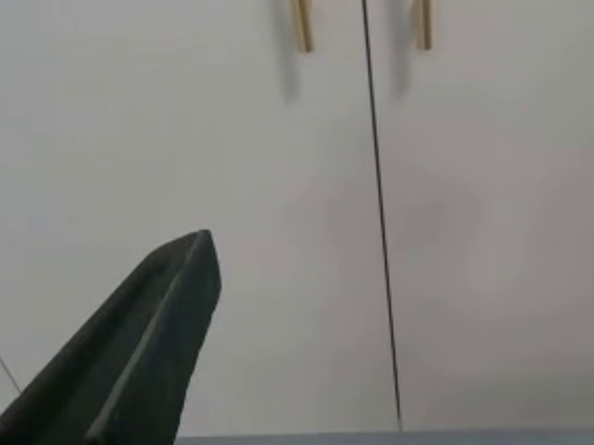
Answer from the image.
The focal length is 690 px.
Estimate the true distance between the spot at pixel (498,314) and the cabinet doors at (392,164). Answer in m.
0.195
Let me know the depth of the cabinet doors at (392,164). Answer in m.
0.556
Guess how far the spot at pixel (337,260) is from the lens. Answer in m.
0.620
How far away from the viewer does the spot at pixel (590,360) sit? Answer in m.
0.659
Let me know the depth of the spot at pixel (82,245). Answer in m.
0.641
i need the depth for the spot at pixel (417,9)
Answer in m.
0.454
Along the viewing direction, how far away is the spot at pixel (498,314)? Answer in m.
0.637
